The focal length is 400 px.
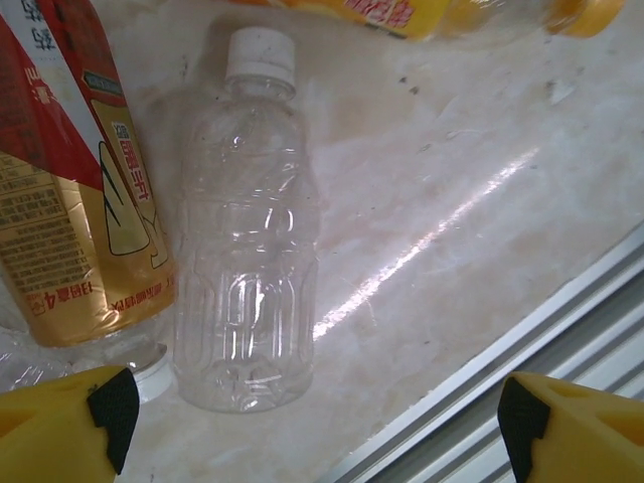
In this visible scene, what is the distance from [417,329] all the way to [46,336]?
19.1 centimetres

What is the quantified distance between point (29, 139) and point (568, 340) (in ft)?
1.005

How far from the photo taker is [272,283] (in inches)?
6.87

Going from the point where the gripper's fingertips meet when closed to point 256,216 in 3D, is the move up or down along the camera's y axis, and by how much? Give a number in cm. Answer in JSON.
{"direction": "up", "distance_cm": 4.6}

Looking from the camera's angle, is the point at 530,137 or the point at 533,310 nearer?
the point at 530,137

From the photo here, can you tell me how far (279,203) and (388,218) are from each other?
0.078 metres

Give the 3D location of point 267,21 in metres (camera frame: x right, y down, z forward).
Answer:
(-0.024, -0.109, 0.192)

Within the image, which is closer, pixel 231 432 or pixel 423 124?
pixel 423 124

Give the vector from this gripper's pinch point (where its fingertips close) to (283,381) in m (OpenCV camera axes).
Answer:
(-0.015, 0.027, 0.082)

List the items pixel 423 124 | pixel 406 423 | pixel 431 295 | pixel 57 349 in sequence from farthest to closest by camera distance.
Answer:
pixel 406 423 → pixel 431 295 → pixel 423 124 → pixel 57 349

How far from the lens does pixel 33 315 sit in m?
0.157

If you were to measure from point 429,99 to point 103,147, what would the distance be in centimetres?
15.8

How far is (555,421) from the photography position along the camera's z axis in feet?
0.242

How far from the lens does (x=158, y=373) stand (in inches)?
7.52

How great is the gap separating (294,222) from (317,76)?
0.081 m

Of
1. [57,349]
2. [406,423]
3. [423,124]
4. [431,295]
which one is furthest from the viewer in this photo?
[406,423]

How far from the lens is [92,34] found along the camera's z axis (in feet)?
0.527

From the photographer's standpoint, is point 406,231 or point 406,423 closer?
point 406,231

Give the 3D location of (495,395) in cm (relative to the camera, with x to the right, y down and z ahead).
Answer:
(11.9, 10.0, 26.0)

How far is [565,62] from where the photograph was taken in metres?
0.211

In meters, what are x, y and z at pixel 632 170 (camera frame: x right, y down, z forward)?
(0.186, -0.044, 0.230)

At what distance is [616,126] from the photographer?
0.222m

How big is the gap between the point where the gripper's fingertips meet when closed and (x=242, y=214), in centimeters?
9.3

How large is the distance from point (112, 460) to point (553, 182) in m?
0.246

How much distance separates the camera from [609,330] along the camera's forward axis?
10.08 inches

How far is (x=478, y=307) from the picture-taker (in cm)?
24.2

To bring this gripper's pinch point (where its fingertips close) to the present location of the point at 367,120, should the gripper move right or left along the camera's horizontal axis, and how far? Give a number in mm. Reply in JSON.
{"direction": "right", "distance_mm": 27}
